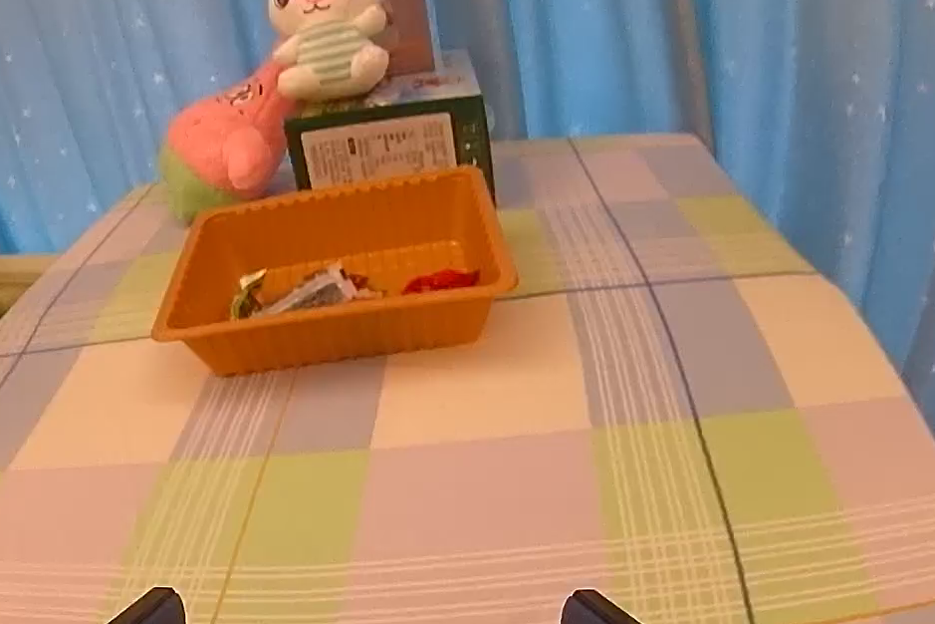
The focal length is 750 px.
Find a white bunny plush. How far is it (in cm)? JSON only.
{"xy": [328, 5], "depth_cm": 66.5}
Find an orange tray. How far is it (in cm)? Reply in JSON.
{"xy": [388, 229], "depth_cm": 68.2}
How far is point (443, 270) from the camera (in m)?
0.653
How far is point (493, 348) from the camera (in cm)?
56.1
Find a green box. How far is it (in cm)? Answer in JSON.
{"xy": [411, 122], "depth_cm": 69.7}
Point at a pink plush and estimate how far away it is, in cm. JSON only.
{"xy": [223, 149], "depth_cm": 78.0}
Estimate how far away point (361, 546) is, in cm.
42.9
